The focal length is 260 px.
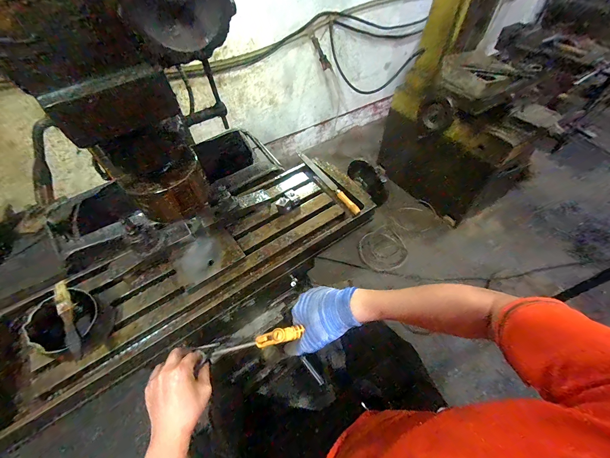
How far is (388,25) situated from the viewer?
71.81 inches

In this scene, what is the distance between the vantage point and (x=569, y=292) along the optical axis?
4.498ft

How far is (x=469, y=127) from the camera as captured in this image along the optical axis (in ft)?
4.241

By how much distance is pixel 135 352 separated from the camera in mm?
459

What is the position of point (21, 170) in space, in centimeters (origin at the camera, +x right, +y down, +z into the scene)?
(-135.5, -28.1, 124.6)

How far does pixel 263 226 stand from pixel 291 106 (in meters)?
1.550

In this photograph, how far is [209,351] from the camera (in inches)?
20.89

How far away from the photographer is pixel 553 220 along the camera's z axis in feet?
4.713

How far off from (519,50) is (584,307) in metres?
1.220

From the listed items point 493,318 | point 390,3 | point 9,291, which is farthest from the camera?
point 390,3

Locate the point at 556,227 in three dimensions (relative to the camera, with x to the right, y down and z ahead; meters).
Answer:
(1.411, -0.007, 1.460)

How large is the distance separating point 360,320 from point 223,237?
34.4cm

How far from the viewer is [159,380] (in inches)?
14.00

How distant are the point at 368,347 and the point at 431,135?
1.276 metres

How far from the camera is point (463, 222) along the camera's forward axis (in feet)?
5.439

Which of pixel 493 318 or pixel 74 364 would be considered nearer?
pixel 493 318

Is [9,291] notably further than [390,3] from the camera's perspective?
No

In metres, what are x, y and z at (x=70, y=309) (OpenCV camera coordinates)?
(-0.400, 0.136, 0.444)

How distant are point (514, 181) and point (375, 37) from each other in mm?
1324

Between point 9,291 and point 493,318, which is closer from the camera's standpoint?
point 493,318

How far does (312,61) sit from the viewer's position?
1.704 metres

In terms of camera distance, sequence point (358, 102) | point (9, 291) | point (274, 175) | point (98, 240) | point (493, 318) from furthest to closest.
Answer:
point (358, 102) > point (9, 291) > point (274, 175) > point (98, 240) > point (493, 318)

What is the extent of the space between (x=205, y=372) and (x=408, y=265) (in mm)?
1468
